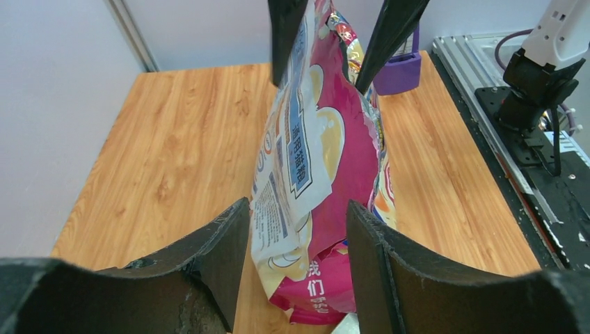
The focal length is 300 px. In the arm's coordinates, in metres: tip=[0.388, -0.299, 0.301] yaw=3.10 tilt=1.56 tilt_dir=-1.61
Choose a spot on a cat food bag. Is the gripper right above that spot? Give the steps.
Cat food bag: pixel (322, 165)
Spot straight below the gripper: (307, 248)
Error right in the picture ≈ 0.012 m
Error up in the picture ≈ 0.041 m
Picture right, in the arm's axes = (cos(yaw), sin(yaw)) = (cos(3.10), sin(3.10)) = (-0.999, 0.042)
Picture up, in the arm's axes = (-sin(yaw), cos(yaw)) = (-0.042, -0.999)
Move = error right × picture right + error up × picture up = 0.012 × (-0.999, 0.042) + 0.041 × (-0.042, -0.999) = (-0.014, -0.040) m
Target = tip + move = (0.388, -0.299) + (-0.014, -0.040) = (0.374, -0.339) m
Length of the move = √((-0.014)² + (-0.040)²) = 0.042 m
Lined up (within 0.02 m)? 0.042 ≥ 0.02, so no
